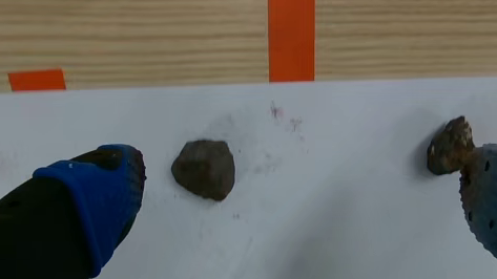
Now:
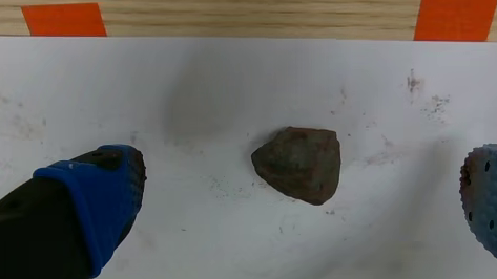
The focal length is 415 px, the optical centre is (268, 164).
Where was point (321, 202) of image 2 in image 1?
[223, 197]
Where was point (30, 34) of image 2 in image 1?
[12, 90]
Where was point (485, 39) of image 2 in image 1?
[313, 79]
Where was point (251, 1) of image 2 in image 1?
[163, 63]
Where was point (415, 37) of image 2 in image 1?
[269, 80]
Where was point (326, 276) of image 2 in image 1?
[241, 275]
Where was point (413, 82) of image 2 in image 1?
[275, 110]
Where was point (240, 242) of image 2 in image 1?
[168, 249]
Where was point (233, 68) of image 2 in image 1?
[154, 108]
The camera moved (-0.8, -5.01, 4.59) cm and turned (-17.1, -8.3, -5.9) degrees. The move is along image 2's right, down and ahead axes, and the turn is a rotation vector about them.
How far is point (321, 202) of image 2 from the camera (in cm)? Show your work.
In image 1: (223, 197)
Lens distortion: small
Corrected for the turn = (223, 197) rotated by (17.1, 8.3, 5.9) degrees = (287, 70)
Shift in y = 70 - 202 = -132 px
Pixels from centre = 70 - 164 = -94 px
Depth = (focal length * move down - pixels from centre * move ahead) / shift = (415 * (-5.01) - (-94) * 4.59) / (-132) = (-2079.15 - (-431.46)) / (-132) = -1647.69 / (-132) = 12.5 cm
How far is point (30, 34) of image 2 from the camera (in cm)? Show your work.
In image 1: (12, 90)
Lens distortion: small
Corrected for the turn = (12, 90) rotated by (17.1, 8.3, 5.9) degrees = (82, -63)
Shift in y = -63 - 34 = -97 px
Pixels from centre = -63 - 164 = -227 px
Depth = (focal length * move down - pixels from centre * move ahead) / shift = (415 * (-5.01) - (-227) * 4.59) / (-97) = (-2079.15 - (-1041.93)) / (-97) = -1037.22 / (-97) = 10.7 cm
